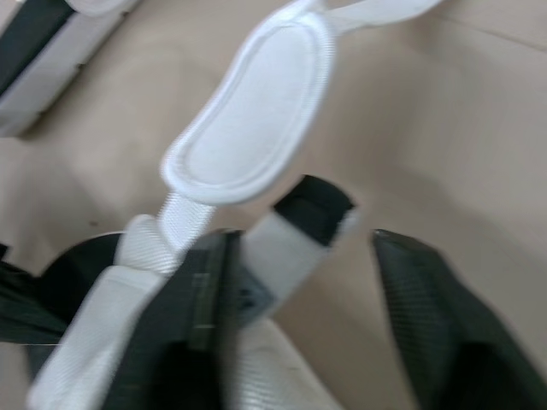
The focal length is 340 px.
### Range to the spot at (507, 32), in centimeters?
~13.3 centimetres

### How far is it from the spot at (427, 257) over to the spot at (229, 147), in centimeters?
~6.6 centimetres

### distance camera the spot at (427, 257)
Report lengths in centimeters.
~7.7 centimetres

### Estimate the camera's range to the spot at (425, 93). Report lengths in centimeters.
~13.6 centimetres

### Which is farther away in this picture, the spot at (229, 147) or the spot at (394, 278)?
the spot at (229, 147)

